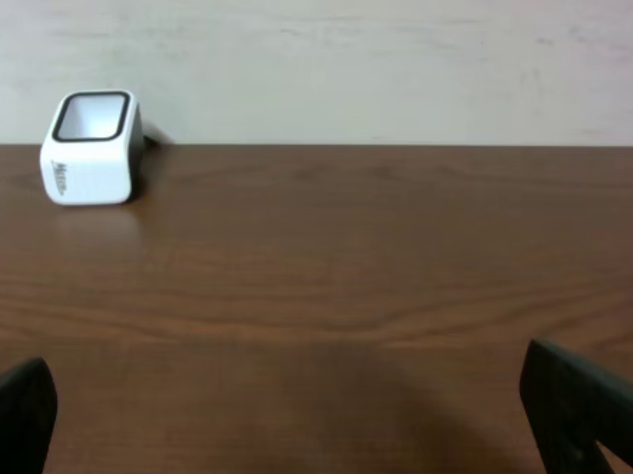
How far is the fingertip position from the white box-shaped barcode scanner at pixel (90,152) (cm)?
around 41.1 cm
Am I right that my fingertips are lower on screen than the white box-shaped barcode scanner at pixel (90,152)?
yes
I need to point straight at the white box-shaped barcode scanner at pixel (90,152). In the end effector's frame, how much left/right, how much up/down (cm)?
left 18.3 cm; down 5.3 cm
